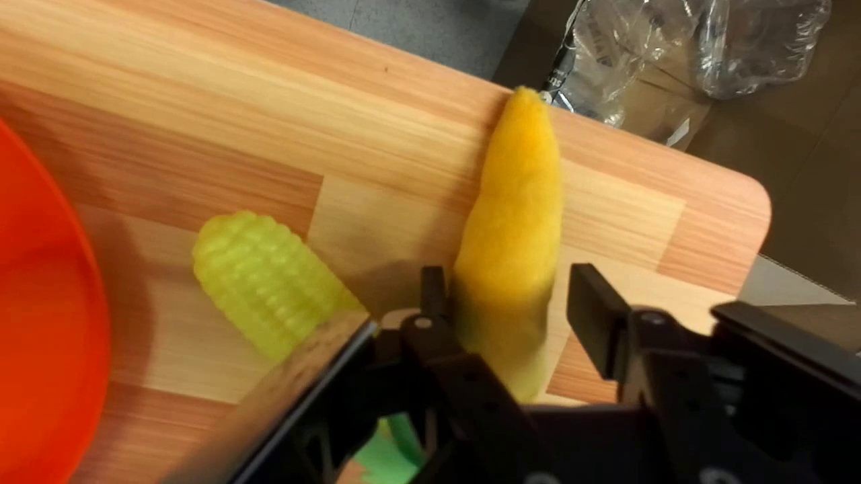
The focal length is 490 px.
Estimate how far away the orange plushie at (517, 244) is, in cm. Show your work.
Real size: about 3.2 cm
Endpoints: (461, 240), (559, 247)
Size in pixels = sqrt((559 - 461)^2 + (247 - 240)^2) = 98 px
Distance from the camera = focal length * real size / size in pixels = 490 * 3.2 / 98 = 16.0 cm
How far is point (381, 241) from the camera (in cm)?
18.0
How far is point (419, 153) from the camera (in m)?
0.174
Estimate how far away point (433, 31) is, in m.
0.735
